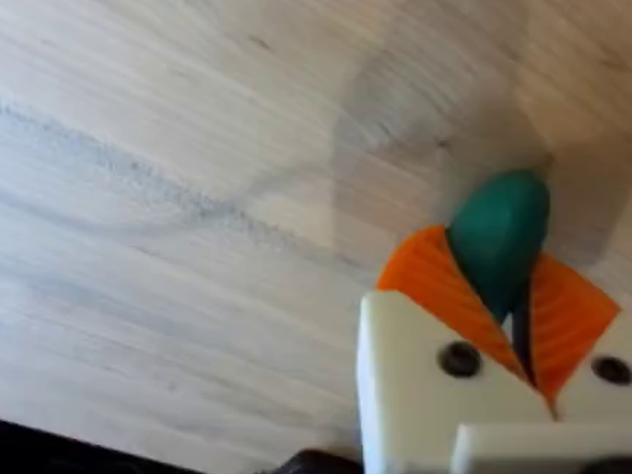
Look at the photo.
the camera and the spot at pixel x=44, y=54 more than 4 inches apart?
yes
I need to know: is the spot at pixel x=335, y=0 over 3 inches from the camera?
yes
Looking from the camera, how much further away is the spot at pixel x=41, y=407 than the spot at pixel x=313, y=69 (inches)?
5.9 inches
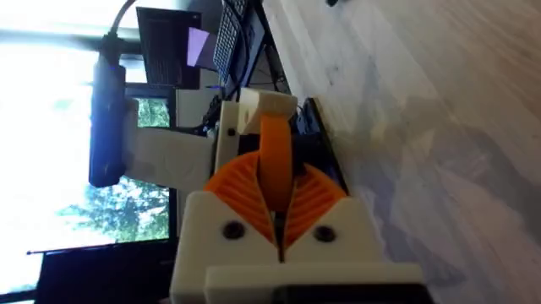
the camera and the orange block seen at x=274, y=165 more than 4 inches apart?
yes
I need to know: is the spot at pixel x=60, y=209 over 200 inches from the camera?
no
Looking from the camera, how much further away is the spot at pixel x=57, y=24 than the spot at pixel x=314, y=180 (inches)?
107.6 inches
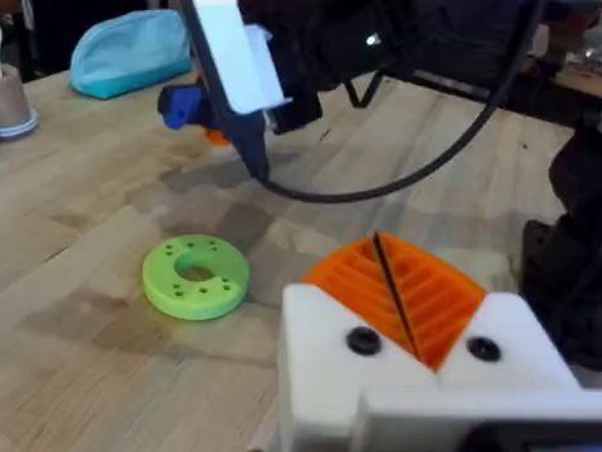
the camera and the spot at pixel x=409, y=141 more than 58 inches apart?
no
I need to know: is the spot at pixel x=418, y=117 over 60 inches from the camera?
no
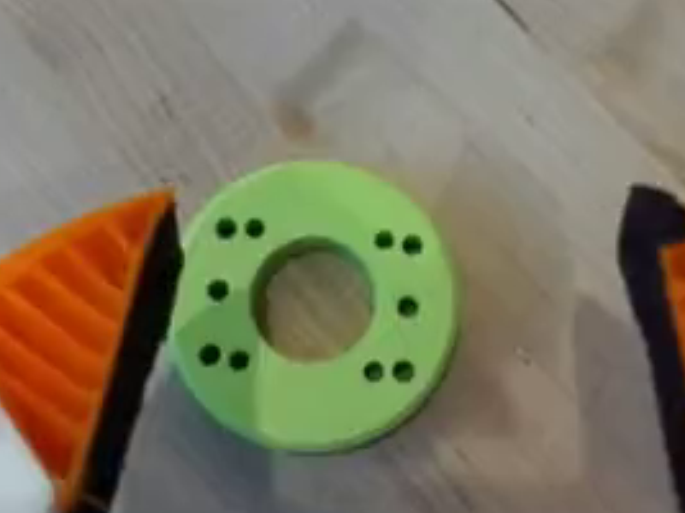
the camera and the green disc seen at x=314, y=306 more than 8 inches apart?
yes
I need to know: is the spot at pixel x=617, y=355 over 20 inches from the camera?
no
